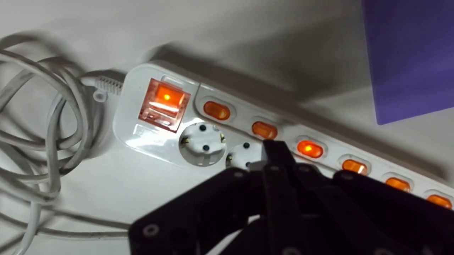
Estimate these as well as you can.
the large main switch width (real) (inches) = 1.3
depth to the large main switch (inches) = 8.0
